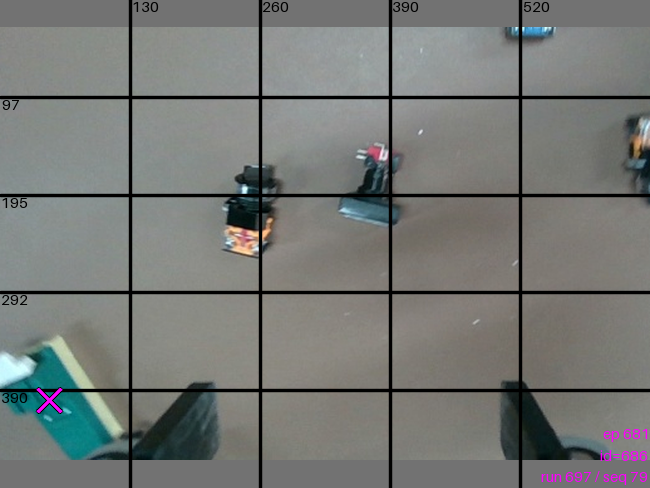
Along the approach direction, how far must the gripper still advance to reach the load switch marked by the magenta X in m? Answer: 0.273 m
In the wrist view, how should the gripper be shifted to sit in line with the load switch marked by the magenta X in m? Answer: Left: 0.304 m, down: 0.139 m
